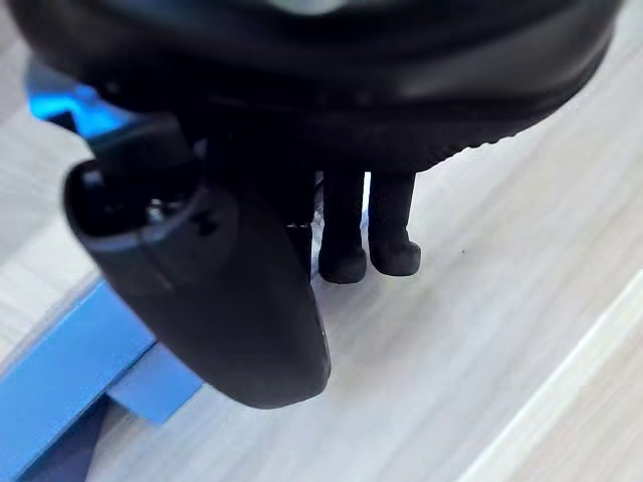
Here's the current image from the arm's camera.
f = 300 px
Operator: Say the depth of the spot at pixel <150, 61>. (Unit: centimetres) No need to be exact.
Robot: about 4 cm
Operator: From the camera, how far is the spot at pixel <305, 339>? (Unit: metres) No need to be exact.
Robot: about 0.08 m
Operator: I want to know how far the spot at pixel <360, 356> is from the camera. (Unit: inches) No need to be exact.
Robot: about 5 in
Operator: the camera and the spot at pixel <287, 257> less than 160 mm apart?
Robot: yes
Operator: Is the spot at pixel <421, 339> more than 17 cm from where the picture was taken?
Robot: no
